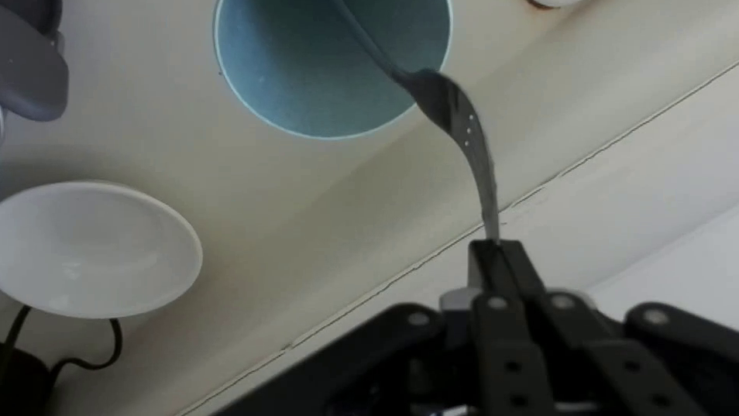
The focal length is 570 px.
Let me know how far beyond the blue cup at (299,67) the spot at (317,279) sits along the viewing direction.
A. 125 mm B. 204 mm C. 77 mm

A. 125 mm

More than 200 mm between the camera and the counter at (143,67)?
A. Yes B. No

A. Yes

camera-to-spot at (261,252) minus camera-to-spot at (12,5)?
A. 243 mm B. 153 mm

B. 153 mm

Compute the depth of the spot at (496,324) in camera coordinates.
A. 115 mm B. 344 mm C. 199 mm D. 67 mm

A. 115 mm

